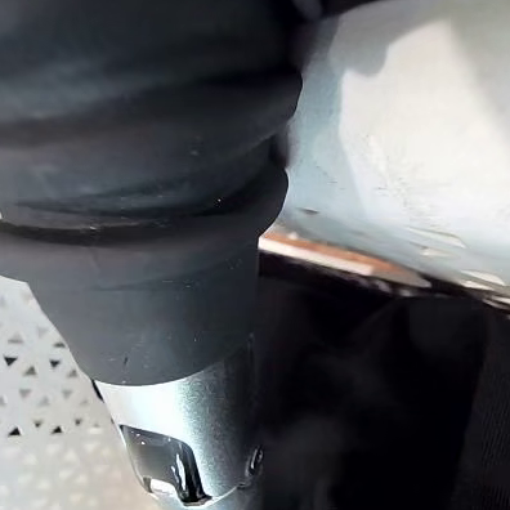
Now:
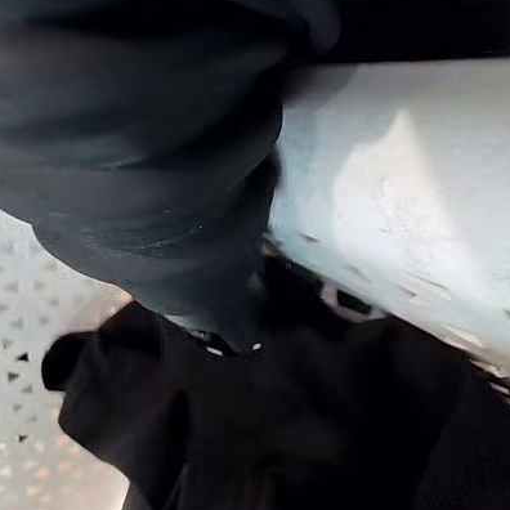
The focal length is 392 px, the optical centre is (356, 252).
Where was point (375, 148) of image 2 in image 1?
moved
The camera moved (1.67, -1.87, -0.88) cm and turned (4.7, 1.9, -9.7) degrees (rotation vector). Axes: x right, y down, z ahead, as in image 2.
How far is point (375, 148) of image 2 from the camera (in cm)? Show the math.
Match in image 1: it moved, so can't triangulate
Depth: about 5.7 cm
